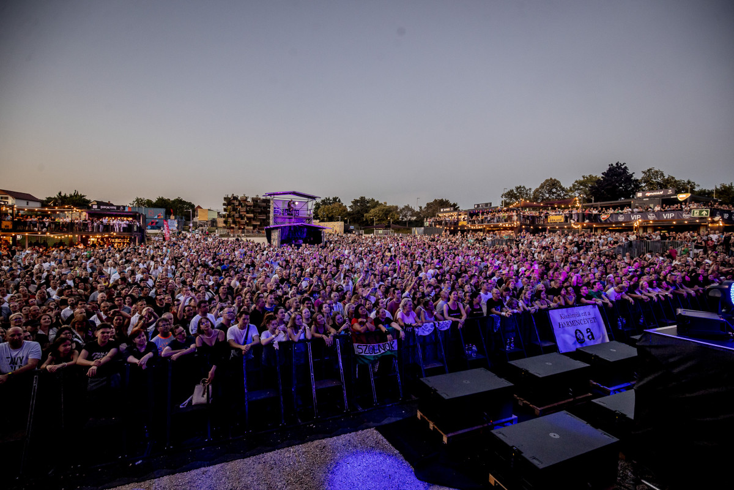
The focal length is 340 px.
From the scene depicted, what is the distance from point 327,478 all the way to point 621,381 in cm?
566

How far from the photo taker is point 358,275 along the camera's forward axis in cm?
1457

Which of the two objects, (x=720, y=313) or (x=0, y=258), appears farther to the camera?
(x=0, y=258)

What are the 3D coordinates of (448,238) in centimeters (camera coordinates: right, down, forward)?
(818, -64, 3369)

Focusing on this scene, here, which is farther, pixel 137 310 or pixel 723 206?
pixel 723 206

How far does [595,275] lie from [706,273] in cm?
528

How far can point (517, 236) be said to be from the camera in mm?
33188

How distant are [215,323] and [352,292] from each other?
4.52m

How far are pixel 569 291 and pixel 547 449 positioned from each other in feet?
23.0

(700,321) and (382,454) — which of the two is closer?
(700,321)

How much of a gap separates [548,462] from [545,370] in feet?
8.31

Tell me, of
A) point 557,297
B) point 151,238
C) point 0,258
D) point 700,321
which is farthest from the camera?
point 151,238

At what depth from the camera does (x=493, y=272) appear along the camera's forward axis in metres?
13.7

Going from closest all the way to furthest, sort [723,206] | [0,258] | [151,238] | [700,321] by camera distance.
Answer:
1. [700,321]
2. [0,258]
3. [723,206]
4. [151,238]

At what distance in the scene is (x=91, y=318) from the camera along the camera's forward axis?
704 centimetres

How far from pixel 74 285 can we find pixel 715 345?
13851mm

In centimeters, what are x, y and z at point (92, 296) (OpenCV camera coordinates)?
(-735, 138, 902)

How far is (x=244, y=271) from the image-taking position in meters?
14.4

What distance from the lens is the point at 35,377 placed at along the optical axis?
4301 mm

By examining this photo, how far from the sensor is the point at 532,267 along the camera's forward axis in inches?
579

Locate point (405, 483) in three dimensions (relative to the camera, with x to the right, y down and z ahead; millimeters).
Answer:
(457, 2846, 4020)

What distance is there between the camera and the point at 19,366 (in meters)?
4.64

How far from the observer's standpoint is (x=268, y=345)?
5.68 m
